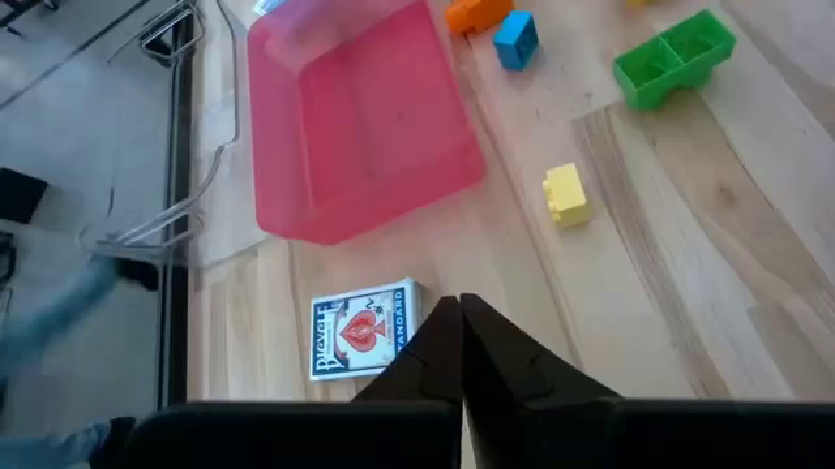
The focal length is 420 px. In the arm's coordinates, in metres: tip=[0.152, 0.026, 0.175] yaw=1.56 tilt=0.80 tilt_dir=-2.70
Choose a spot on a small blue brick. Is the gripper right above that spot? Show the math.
Small blue brick: pixel (514, 39)
Where the gripper would land: (560, 360)
Offset right in the picture ≈ -0.004 m
Offset up in the picture ≈ 0.242 m
Picture right, in the arm's axes = (cos(yaw), sin(yaw)) = (cos(1.56), sin(1.56)) = (0.011, 1.000)
Picture up, in the arm's axes = (-sin(yaw), cos(yaw)) = (-1.000, 0.011)
Move = offset right × picture right + offset up × picture up = -0.004 × (0.011, 1.000) + 0.242 × (-1.000, 0.011) = (-0.242, -0.001) m
New position = tip + move = (0.152, 0.026) + (-0.242, -0.001) = (-0.090, 0.025) m
Distance to move = √((-0.242)² + (-0.001)²) = 0.242 m
Lined up (within 0.02 m)? 0.242 ≥ 0.02, so no
